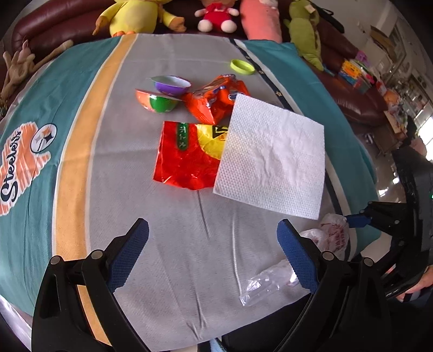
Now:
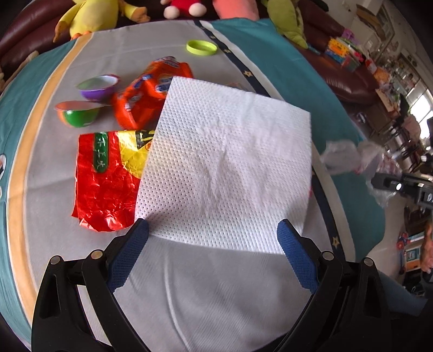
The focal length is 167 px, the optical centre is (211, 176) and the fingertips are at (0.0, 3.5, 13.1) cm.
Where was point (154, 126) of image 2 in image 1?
[226, 124]
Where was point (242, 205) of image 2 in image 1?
[283, 182]
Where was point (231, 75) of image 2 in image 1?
[267, 93]
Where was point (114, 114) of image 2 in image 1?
[187, 108]
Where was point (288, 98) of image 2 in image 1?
[307, 116]
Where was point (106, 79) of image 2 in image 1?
[174, 80]
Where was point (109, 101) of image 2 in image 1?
[182, 98]
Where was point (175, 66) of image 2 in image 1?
[236, 82]
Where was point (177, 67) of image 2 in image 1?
[238, 83]
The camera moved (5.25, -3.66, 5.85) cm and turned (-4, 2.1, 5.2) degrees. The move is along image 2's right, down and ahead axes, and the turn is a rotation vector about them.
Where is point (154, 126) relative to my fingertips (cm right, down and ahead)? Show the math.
In image 1: (226, 124)
Lens distortion: small
Corrected for the turn = (226, 124) rotated by (4, -2.1, -5.2) degrees = (215, 110)
Disparity in x = 215 − 154 = 61 px
Pixels from centre = 215 − 211 = 4 px
Depth = (focal length × move right − pixels from centre × move ahead) ÷ disparity = (167 × 5.25 − 4 × 5.85) ÷ 61 = (876.75 − 23.4) ÷ 61 = 853.35 ÷ 61 = 14.0 cm
Right of the camera ≈ -5.1 cm
Down from the camera ≈ -4.4 cm
From the fingertips = (right, down, depth) − fingertips = (-5.1, -4.4, 14.0) − (0.0, 3.5, 13.1) = (-5.1, -7.9, 0.9) cm
Between the fingers? no
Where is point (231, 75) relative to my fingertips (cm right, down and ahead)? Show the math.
In image 1: (267, 93)
Lens distortion: too large to triangulate
Depth ≈ 21.8 cm
Right of the camera ≈ 3.0 cm
Down from the camera ≈ -15.3 cm
From the fingertips = (right, down, depth) − fingertips = (3.0, -15.3, 21.8) − (0.0, 3.5, 13.1) = (3.0, -18.8, 8.7) cm
Between the fingers? no
